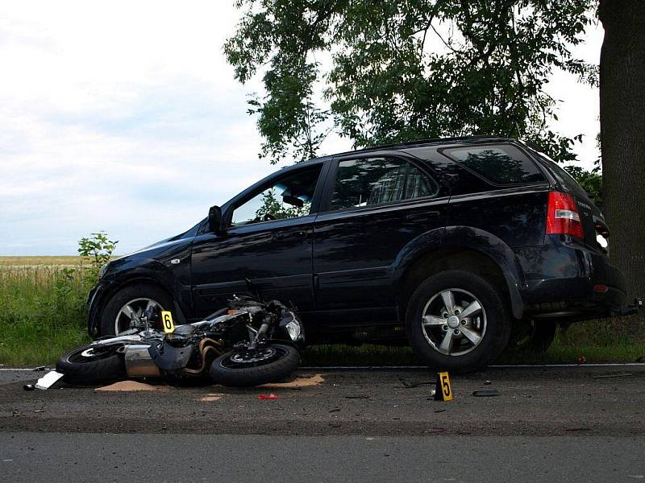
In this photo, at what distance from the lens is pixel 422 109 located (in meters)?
13.7

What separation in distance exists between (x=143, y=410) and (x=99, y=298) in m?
3.14

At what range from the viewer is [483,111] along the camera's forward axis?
45.8 feet

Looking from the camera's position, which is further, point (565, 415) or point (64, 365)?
point (64, 365)

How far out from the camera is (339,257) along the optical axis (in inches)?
322

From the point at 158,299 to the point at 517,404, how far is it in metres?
4.26

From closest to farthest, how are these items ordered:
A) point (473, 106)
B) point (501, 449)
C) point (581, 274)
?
point (501, 449)
point (581, 274)
point (473, 106)

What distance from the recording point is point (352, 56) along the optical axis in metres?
14.4

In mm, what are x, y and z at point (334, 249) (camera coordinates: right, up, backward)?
(111, -81, -8211)

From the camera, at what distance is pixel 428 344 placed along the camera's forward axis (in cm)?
764

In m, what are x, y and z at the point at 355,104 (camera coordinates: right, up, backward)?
(0.54, 2.23, -13.97)

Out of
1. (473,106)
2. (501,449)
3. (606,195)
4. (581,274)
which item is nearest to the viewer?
(501,449)

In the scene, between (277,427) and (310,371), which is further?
(310,371)

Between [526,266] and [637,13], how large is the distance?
5.61 metres

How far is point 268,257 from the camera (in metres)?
8.52

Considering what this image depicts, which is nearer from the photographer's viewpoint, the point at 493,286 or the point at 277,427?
the point at 277,427

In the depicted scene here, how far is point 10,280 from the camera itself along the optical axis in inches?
717

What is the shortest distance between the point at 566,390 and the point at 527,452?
206cm

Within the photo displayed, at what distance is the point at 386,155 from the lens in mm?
8391

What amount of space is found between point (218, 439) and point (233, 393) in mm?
1862

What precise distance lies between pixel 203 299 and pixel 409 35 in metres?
7.04

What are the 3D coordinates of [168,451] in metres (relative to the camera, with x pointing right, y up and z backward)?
(-0.91, -1.25, -5.14)

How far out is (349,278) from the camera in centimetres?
812
